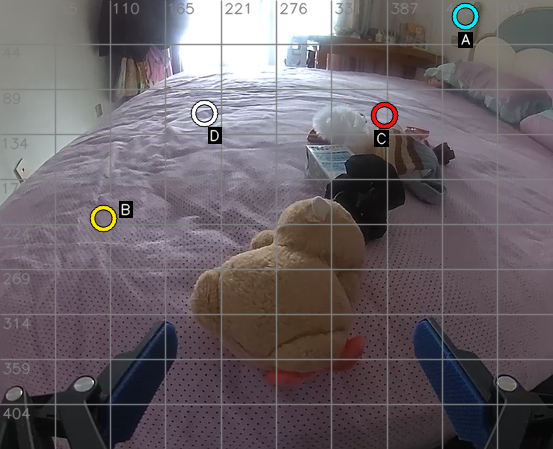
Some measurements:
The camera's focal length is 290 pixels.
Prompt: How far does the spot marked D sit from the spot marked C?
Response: Approximately 16.9 in

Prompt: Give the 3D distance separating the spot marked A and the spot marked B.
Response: Approximately 98.6 in

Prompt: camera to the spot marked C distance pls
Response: Approximately 26.0 in

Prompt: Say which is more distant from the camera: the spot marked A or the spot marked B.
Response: The spot marked A

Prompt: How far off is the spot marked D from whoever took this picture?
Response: Approximately 23.7 in

